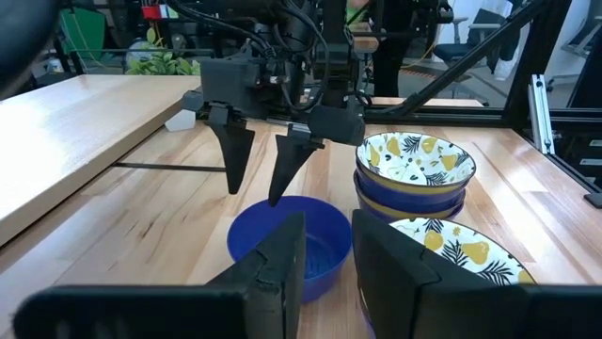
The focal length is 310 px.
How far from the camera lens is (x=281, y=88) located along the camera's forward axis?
253 millimetres

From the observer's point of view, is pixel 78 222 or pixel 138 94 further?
pixel 78 222

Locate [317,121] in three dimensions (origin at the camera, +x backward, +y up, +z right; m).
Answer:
(-0.243, 0.041, 0.011)

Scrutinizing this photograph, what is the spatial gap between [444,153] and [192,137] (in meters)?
0.46

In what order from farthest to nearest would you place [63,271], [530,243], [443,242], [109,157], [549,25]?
[549,25] > [530,243] > [63,271] > [443,242] > [109,157]

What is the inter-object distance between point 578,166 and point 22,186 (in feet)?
2.82

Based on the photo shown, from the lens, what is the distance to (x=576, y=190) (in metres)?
0.42

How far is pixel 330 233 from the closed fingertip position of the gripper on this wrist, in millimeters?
216

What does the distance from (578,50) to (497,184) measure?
11.856 ft

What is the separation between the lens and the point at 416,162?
0.37 meters

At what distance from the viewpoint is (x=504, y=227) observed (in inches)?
14.21

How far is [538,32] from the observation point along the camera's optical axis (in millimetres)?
524

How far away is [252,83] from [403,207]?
0.19 meters

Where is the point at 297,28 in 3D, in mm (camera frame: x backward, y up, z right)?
(-258, 122, -5)

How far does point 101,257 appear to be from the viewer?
32.8 centimetres

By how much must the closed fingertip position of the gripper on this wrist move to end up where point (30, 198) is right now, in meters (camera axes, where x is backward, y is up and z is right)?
(-0.062, 0.005, -0.166)

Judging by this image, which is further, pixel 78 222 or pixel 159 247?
pixel 78 222

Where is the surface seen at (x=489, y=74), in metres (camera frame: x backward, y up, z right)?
(-3.005, 0.974, 1.856)

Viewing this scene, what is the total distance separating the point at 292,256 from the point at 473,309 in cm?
3.8

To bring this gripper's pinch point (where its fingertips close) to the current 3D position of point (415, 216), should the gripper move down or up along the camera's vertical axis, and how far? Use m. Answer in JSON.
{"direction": "down", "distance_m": 0.024}

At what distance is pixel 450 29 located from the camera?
3.01 m

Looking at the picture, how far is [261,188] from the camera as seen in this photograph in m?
0.44

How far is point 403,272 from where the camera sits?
0.213 feet

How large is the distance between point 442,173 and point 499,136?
324mm

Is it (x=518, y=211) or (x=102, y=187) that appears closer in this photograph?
(x=518, y=211)

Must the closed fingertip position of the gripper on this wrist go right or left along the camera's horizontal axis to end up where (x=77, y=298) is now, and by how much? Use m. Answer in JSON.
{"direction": "left", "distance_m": 0.036}

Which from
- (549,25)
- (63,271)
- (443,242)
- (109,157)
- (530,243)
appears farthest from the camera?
(549,25)
